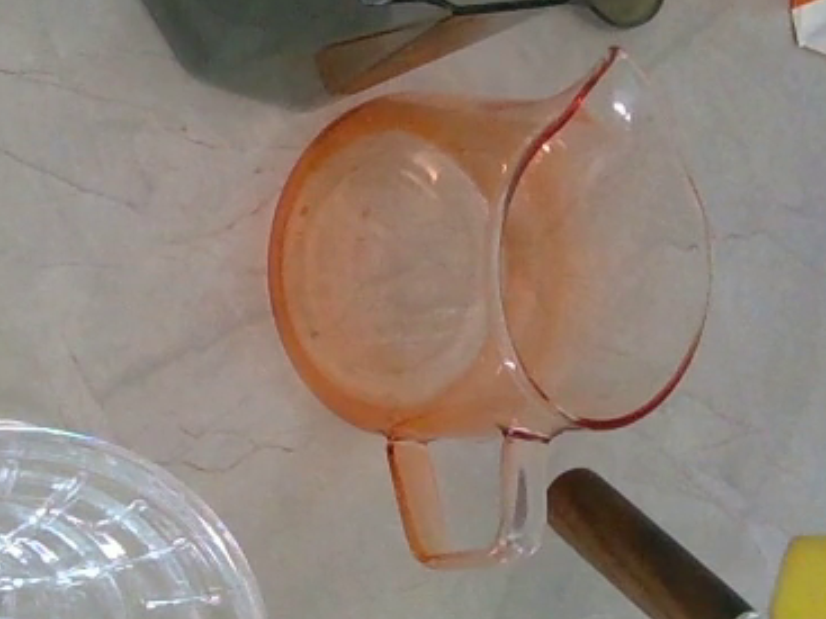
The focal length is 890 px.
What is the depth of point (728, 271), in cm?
36.6
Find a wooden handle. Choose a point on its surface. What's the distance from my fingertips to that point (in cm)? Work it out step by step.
Where the fingertips would meet: at (332, 584), depth ≈ 9.3 cm
Wooden handle: at (660, 575), depth ≈ 23.9 cm
Ahead = object depth − fingertip depth = 23.9 − 9.3 = 14.6 cm
Right of the fingertips ≈ 9.0 cm
Down from the fingertips ≈ 5.3 cm
Total distance = √(ahead² + right² + down²) = √(14.6² + 9.0² + 5.3²) = 18.0 cm
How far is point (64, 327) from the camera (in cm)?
22.6
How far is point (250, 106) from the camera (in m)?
0.26
